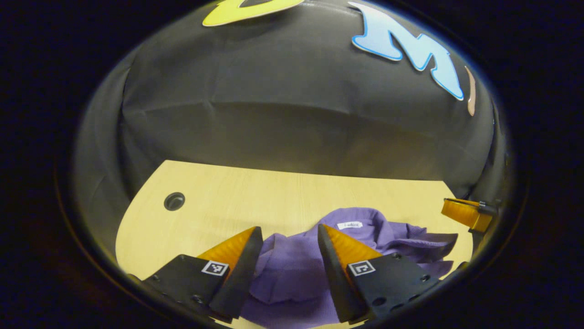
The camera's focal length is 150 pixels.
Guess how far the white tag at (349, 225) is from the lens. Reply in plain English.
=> The white tag at (349, 225) lies at roughly 241 millimetres from the camera.
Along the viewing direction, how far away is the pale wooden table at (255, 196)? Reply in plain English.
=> From the viewpoint of this photo, the pale wooden table at (255, 196) is 290 millimetres away.
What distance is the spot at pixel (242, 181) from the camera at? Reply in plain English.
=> From where the picture was taken, the spot at pixel (242, 181) is about 322 millimetres away.
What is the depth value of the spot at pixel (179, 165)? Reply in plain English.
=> Looking through the camera, the spot at pixel (179, 165) is about 331 millimetres away.
